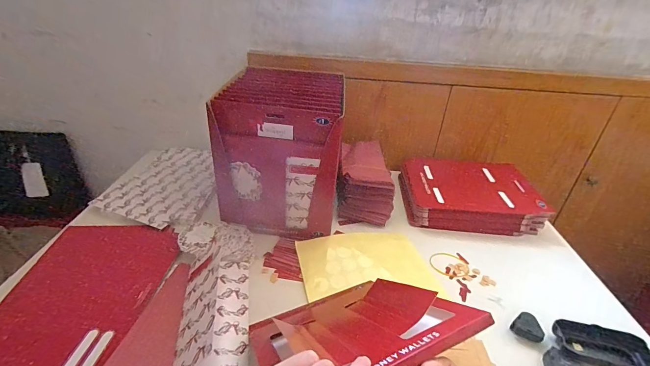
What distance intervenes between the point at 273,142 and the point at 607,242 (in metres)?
1.12

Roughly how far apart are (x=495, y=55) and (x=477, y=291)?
1.724ft

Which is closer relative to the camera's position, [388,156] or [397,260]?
[397,260]

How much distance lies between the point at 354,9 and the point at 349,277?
1.782 feet

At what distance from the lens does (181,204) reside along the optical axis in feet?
2.02

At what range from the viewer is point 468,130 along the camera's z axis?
79.9 centimetres

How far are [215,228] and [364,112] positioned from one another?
429mm

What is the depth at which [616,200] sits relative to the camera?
930 millimetres

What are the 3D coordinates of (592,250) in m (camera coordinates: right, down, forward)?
(0.847, 0.215, 1.013)

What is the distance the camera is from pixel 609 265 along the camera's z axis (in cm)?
103.9

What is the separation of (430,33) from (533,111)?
32.6 centimetres

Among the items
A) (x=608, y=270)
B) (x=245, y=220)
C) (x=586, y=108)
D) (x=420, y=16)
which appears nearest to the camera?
(x=245, y=220)

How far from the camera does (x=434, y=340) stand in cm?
26.6

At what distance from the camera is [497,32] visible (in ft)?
2.29

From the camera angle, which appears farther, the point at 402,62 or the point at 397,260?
the point at 402,62

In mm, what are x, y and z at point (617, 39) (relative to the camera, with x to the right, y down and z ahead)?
(642, -314, 704)

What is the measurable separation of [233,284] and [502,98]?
2.382 ft

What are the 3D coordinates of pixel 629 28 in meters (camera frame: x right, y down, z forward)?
(0.658, -0.334, 0.692)

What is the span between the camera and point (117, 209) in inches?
23.67

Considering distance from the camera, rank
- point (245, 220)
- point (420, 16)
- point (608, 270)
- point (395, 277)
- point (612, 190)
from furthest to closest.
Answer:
point (608, 270) → point (612, 190) → point (420, 16) → point (245, 220) → point (395, 277)

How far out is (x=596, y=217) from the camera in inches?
37.33

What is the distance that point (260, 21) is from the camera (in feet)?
2.26

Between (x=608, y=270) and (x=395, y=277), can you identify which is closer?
(x=395, y=277)
